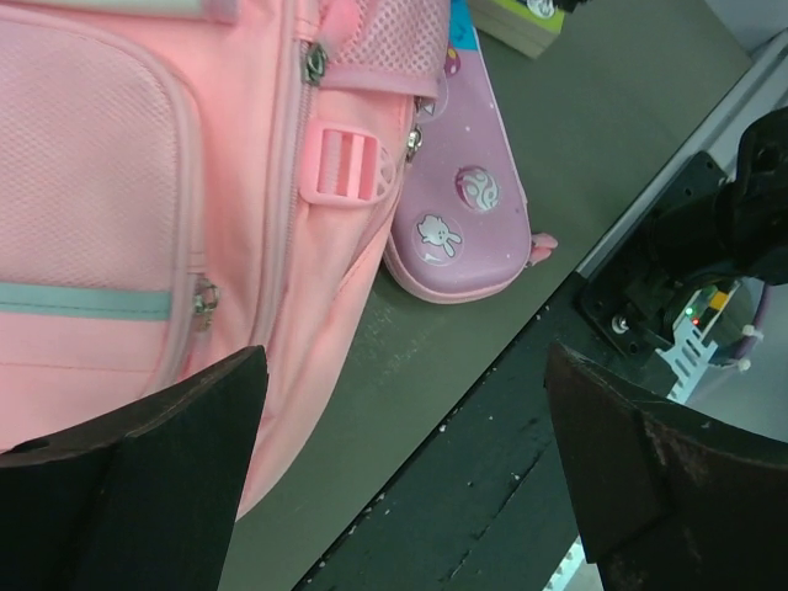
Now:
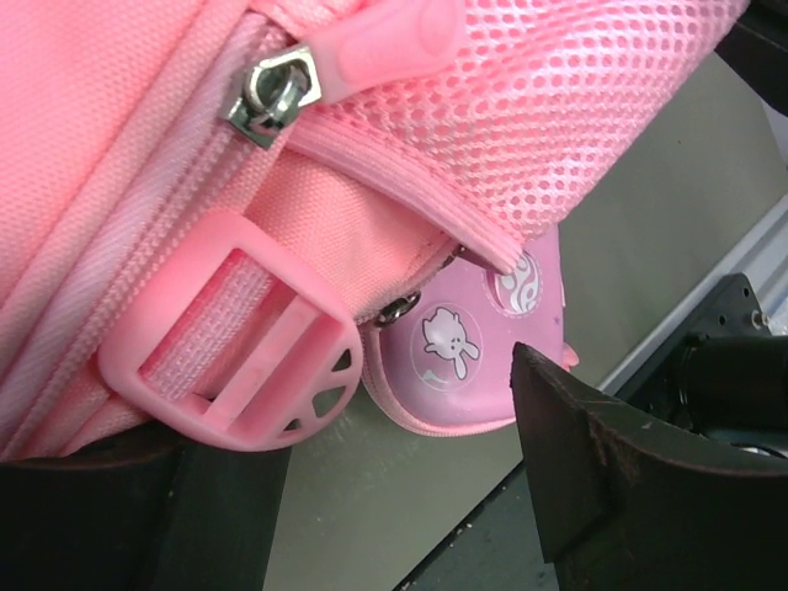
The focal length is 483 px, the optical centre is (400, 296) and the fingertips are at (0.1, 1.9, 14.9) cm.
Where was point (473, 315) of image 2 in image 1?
[451, 216]
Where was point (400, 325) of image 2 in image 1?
[403, 228]
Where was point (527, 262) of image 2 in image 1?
[484, 176]
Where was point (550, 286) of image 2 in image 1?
[508, 187]
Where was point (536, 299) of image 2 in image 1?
[497, 198]
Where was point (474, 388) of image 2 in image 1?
[463, 263]
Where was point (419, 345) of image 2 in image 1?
[417, 239]
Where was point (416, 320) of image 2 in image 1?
[413, 225]
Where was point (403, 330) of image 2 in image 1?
[405, 231]
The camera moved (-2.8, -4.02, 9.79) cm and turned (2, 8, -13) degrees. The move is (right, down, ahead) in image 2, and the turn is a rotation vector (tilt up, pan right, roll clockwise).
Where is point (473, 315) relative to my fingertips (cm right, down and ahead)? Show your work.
Same point in image 1: (451, 216)
Lens distortion: small
Without the rotation = (451, 216) rotated by (-2, -8, 13) degrees = (398, 239)
Shift in y = 239 - 315 = -76 px
Pixels from centre = 239 - 296 = -57 px
Depth = (focal length * move down - pixels from centre * move ahead) / shift = (483 * (-4.02) - (-57) * 9.79) / (-76) = (-1941.66 - (-558.03)) / (-76) = -1383.63 / (-76) = 18.2 cm
Right of the camera = (x - centre x) * depth / focal length = (473 - 400) * 18.2 / 483 = 2.8 cm
Down from the camera = (y - centre y) * depth / focal length = (315 - 296) * 18.2 / 483 = 0.7 cm
Offset = (right, down, depth) - fingertips = (2.8, 0.7, 18.2) - (0.1, 1.9, 14.9) = (2.7, -1.2, 3.3) cm
Between the fingers? no
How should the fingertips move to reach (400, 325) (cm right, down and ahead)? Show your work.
Same point in image 1: (403, 228)
Lens distortion: small
Without the rotation = (403, 228) rotated by (-2, -8, 13) degrees = (349, 239)
Shift in y = 239 - 325 = -86 px
Pixels from centre = 239 - 296 = -57 px
Depth = (focal length * move down - pixels from centre * move ahead) / shift = (483 * (-4.02) - (-57) * 9.79) / (-86) = (-1941.66 - (-558.03)) / (-86) = -1383.63 / (-86) = 16.1 cm
Right of the camera = (x - centre x) * depth / focal length = (400 - 400) * 16.1 / 483 = 0.0 cm
Down from the camera = (y - centre y) * depth / focal length = (325 - 296) * 16.1 / 483 = 1.0 cm
Offset = (right, down, depth) - fingertips = (0.0, 1.0, 16.1) - (0.1, 1.9, 14.9) = (-0.1, -0.9, 1.2) cm
Between the fingers? maybe
